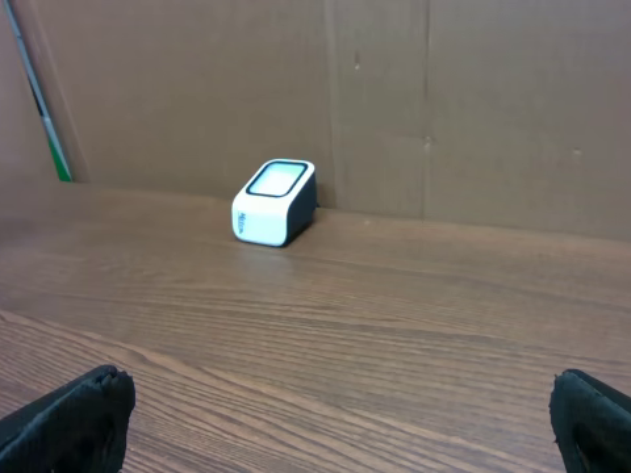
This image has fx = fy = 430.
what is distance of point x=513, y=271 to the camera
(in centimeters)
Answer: 47.9 cm
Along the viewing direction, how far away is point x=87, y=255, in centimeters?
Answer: 62.2 cm
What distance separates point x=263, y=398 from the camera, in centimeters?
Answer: 34.5 cm
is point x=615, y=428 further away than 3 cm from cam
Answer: yep
